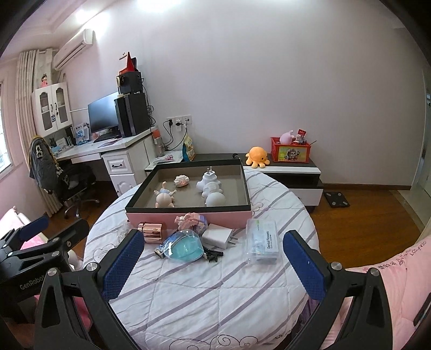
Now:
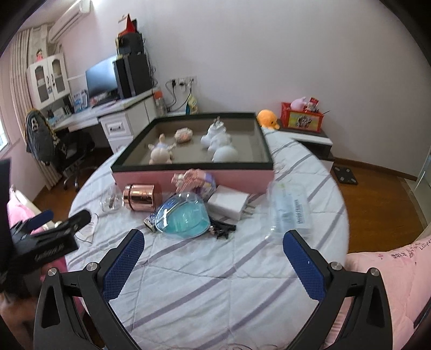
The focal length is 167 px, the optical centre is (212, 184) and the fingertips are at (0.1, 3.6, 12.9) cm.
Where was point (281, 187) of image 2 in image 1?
[257, 223]
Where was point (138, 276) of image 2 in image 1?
[151, 289]
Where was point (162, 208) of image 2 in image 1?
[168, 241]
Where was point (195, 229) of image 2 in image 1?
[192, 255]
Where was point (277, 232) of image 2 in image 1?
[253, 255]
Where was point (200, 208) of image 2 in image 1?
[196, 240]
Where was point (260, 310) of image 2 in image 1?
[241, 309]
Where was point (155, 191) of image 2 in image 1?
[162, 228]
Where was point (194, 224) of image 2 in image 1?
[192, 251]
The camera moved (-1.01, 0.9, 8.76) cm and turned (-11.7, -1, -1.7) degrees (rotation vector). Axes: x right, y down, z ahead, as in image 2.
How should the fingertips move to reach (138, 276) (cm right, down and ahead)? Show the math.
Same point in image 1: (151, 289)
Lens distortion: too large to triangulate
Estimated depth ≈ 17.1 cm
Right of the camera ≈ -9.2 cm
Down from the camera ≈ 11.6 cm
Offset = (right, down, depth) − fingertips = (-9.2, 11.6, 17.1) − (0.1, 3.6, 12.9) = (-9.3, 8.0, 4.2) cm
Between the fingers? no
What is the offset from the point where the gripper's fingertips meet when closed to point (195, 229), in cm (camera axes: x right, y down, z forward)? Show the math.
Same point in image 1: (192, 255)
Lens distortion: too large to triangulate
Estimated depth ≈ 21.3 cm
Right of the camera ≈ -2.2 cm
Down from the camera ≈ 5.9 cm
Offset = (right, down, depth) − fingertips = (-2.2, 5.9, 21.3) − (0.1, 3.6, 12.9) = (-2.3, 2.3, 8.4) cm
Between the fingers? no
